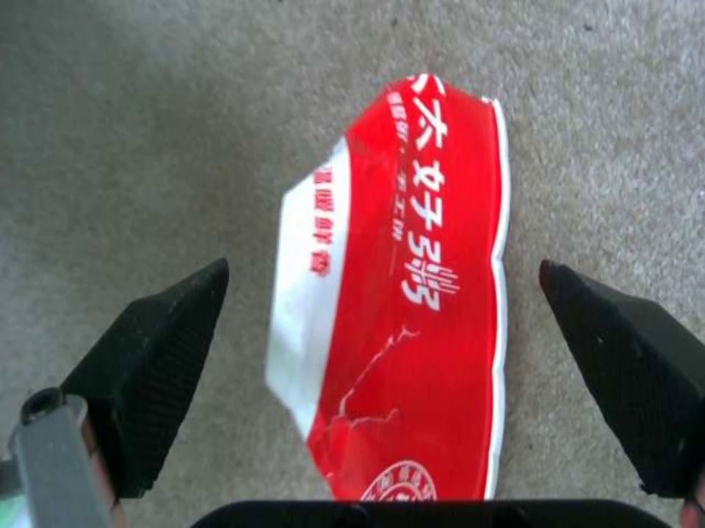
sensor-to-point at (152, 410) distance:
80 mm
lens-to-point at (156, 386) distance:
81 mm
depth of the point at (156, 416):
81 mm
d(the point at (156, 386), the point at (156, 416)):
5 mm
